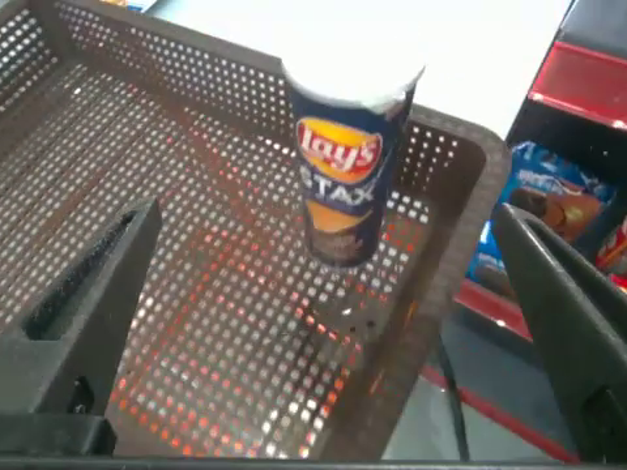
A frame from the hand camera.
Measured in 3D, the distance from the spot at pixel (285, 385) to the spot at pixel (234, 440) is 5.7 centimetres.
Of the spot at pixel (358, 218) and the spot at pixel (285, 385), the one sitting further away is the spot at pixel (285, 385).
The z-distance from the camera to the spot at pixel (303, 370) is 35.3 centimetres.
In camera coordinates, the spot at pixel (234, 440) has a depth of 33.3 centimetres.
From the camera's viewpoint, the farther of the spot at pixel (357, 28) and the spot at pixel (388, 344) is the spot at pixel (388, 344).
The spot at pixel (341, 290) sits 37.6 centimetres from the camera.
